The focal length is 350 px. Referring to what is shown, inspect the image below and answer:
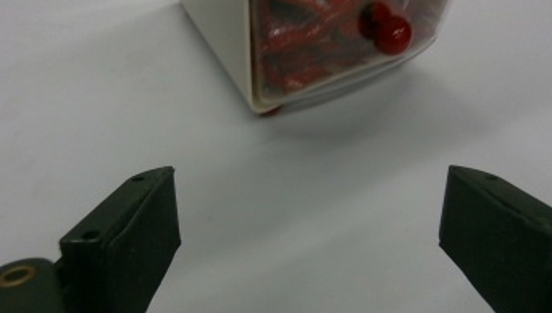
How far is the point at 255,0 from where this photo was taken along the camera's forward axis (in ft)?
0.437

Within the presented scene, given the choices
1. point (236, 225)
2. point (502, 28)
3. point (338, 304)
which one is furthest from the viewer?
point (502, 28)

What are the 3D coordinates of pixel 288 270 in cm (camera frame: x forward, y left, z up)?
(15.3, -0.5, -5.0)

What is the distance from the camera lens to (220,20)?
0.171 m

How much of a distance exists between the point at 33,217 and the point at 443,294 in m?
0.190

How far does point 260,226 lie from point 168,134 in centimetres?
7.7

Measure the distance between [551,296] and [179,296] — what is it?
0.418 ft

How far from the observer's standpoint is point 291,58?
16.5 centimetres

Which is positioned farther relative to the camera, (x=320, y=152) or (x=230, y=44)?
(x=320, y=152)

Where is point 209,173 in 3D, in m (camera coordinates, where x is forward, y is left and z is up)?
(0.183, 0.035, -0.009)

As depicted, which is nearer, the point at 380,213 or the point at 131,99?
the point at 380,213

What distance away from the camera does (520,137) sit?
0.199 metres

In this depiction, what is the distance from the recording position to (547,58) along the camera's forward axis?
9.53 inches

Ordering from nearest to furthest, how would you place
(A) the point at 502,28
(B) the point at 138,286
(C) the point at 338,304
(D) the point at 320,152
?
(B) the point at 138,286 → (C) the point at 338,304 → (D) the point at 320,152 → (A) the point at 502,28

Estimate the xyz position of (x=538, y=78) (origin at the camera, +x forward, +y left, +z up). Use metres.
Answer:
(0.230, -0.175, 0.052)

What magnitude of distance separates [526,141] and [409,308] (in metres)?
0.126

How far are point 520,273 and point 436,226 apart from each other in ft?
0.333

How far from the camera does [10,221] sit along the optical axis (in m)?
0.166

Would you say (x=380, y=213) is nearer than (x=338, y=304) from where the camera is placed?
No

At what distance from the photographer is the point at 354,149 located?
19.2 centimetres

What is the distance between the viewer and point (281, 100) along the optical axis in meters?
0.183

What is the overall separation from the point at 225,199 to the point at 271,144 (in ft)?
0.135

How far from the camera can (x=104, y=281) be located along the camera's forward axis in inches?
2.52
